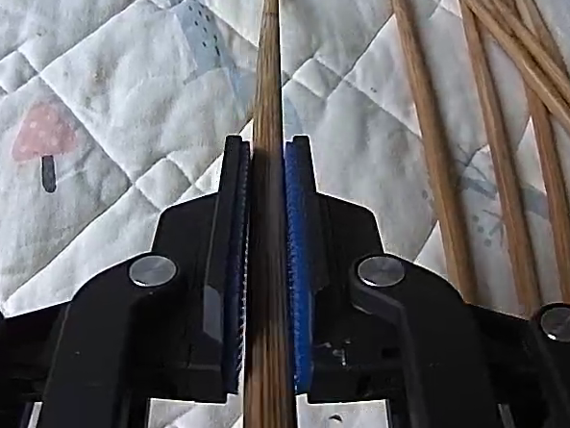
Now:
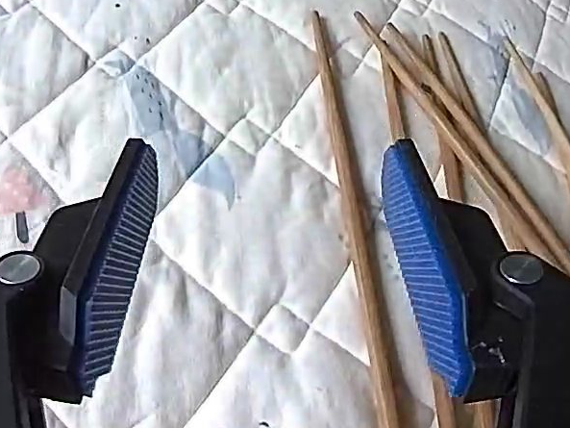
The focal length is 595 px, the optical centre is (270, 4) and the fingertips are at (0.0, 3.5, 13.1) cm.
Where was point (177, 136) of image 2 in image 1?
[236, 74]
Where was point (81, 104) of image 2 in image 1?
[124, 36]
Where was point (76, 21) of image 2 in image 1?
out of view
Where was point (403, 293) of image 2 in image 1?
[497, 259]
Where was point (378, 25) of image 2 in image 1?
out of view
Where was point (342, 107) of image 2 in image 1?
[421, 49]
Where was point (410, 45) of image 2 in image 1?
out of view
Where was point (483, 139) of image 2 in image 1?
out of view
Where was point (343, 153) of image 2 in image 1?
[425, 98]
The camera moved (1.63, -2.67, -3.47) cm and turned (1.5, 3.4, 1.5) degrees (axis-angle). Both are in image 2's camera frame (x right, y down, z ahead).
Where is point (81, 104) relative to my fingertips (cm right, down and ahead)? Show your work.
Same point in image 1: (124, 36)
Lens distortion: too large to triangulate
Estimated depth ≈ 27.6 cm
Right of the camera ≈ -9.2 cm
Down from the camera ≈ 4.8 cm
Offset = (right, down, depth) - fingertips = (-9.2, 4.8, 27.6) - (0.0, 3.5, 13.1) = (-9.2, 1.3, 14.5) cm
Between the fingers? no
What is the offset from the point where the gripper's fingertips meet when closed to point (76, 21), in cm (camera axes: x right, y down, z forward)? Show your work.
Same point in image 1: out of view, so can't triangulate
Estimated depth ≈ 31.8 cm
Right of the camera ≈ -10.8 cm
Down from the camera ≈ 0.9 cm
Offset = (right, down, depth) - fingertips = (-10.8, 0.9, 31.8) - (0.0, 3.5, 13.1) = (-10.8, -2.6, 18.7) cm
Between the fingers? no
